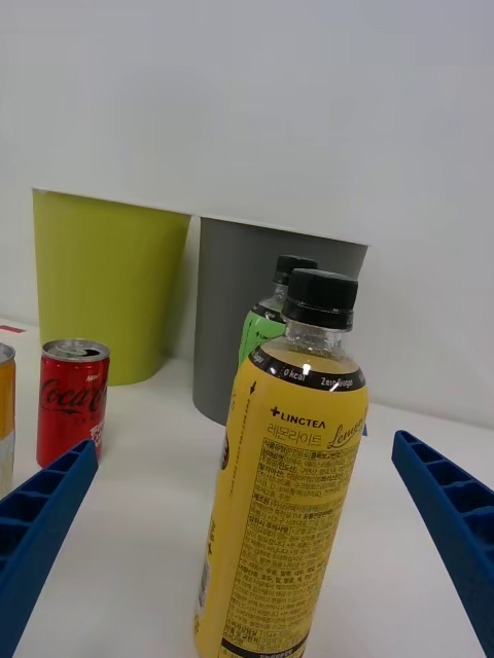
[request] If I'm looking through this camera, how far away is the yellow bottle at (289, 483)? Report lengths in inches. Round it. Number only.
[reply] 7
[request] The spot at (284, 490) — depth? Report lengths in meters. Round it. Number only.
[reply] 0.17
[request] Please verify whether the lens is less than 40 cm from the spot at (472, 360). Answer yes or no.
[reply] no
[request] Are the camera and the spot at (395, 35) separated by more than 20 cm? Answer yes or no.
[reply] yes
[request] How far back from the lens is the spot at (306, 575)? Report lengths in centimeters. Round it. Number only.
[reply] 18
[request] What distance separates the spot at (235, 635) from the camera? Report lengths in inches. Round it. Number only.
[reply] 8
